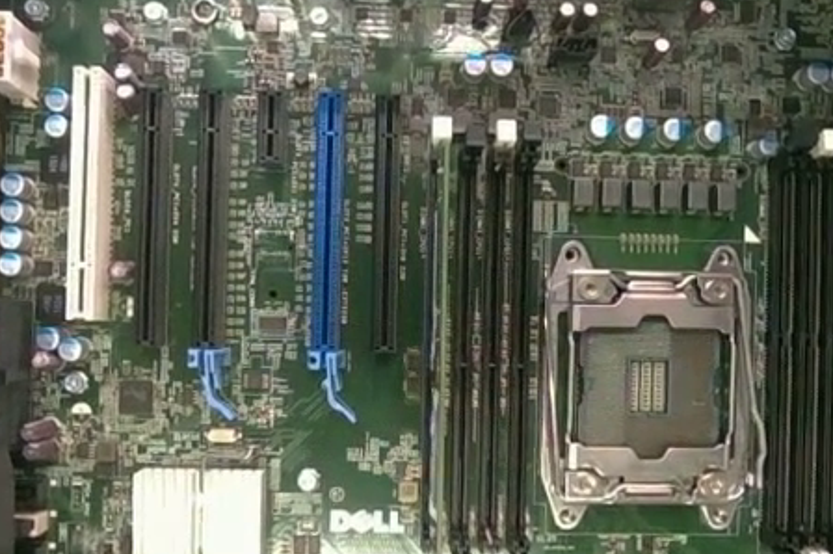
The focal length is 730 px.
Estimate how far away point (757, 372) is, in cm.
26.9
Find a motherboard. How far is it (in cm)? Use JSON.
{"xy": [486, 272], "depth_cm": 26.4}
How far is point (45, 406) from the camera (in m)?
0.26
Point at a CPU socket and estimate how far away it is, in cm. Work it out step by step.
Position in the image: (651, 417)
Edges: (652, 272), (652, 504)
Span in pixels = 504 - 272 = 232 px
Physical span ~ 8.4 cm
Distance from the camera = focal length * physical span / span in pixels = 730 * 8.4 / 232 = 26.4 cm
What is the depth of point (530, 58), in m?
0.27
